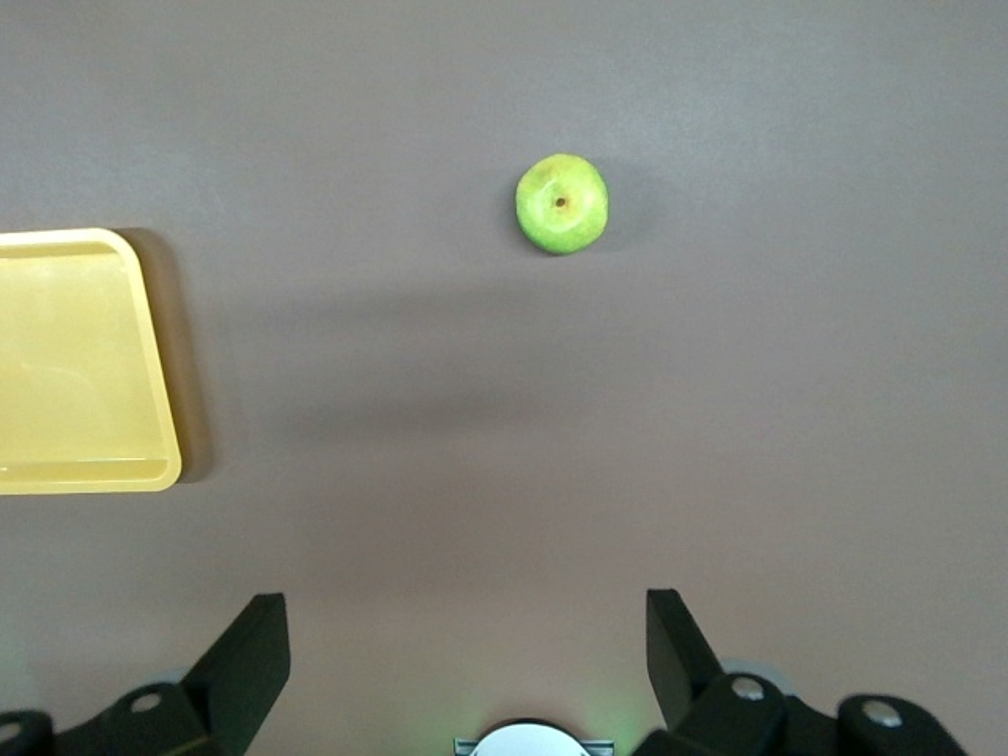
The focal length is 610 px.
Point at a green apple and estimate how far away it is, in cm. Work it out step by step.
Position in the image: (561, 197)
Endpoints: (529, 170), (596, 236)
Size in the image = √((596 − 529)² + (236 − 170)²) = 94 px
Physical size ≈ 7.5 cm
Depth = focal length × physical size / size in the image = 610 × 7.5 / 94 = 48.7 cm
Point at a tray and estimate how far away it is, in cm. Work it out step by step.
Position in the image: (85, 413)
Endpoints: (86, 230), (90, 492)
Size in the image = √((90 − 86)² + (492 − 230)²) = 262 px
Physical size ≈ 26.5 cm
Depth = focal length × physical size / size in the image = 610 × 26.5 / 262 = 61.7 cm
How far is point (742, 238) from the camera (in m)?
0.536
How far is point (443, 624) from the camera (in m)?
0.674
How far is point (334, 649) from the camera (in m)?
0.697
